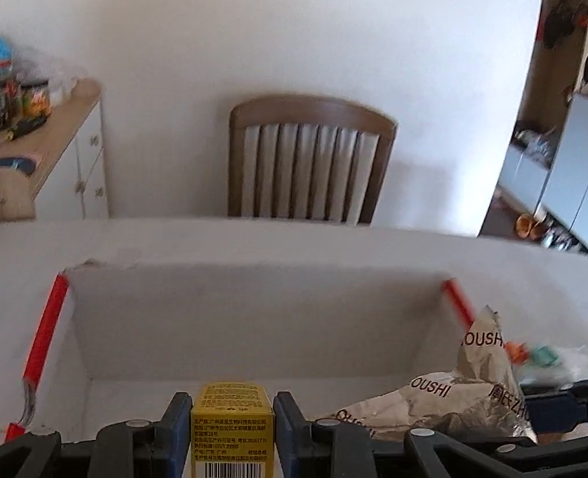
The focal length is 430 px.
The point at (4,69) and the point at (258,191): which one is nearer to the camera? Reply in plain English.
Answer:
Of the two, the point at (4,69) and the point at (258,191), the one nearest the camera is the point at (4,69).
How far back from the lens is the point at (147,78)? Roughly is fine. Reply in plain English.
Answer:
From the lens, the point at (147,78) is about 102 centimetres away.
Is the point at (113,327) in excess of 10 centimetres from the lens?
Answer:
yes
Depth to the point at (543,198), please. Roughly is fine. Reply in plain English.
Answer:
The range from the camera to the point at (543,198) is 256 centimetres.
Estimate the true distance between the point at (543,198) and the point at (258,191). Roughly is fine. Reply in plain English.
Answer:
A straight line from the point at (543,198) to the point at (258,191) would be 227 centimetres long.
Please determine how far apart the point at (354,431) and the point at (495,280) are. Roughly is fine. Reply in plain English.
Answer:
The straight-line distance between the point at (354,431) and the point at (495,280) is 51 centimetres.
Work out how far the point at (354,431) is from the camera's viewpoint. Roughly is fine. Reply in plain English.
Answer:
The camera sees the point at (354,431) at a depth of 10 centimetres.
